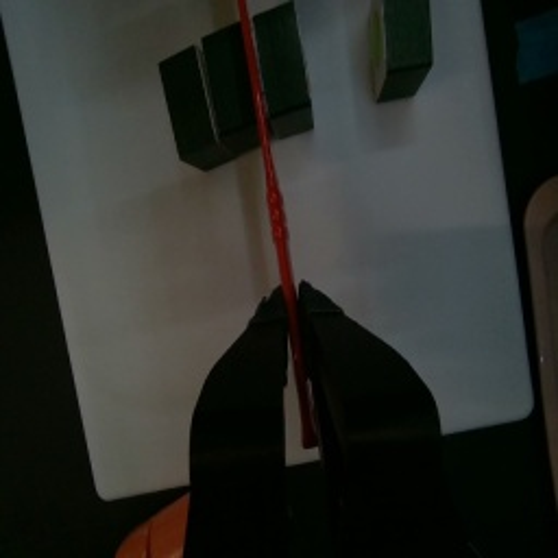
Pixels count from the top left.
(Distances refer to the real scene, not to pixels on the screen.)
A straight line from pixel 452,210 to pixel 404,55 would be 0.07 meters long.
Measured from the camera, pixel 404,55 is 0.15 meters away.
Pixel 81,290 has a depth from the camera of 0.22 meters.
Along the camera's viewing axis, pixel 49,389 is 0.23 meters out.
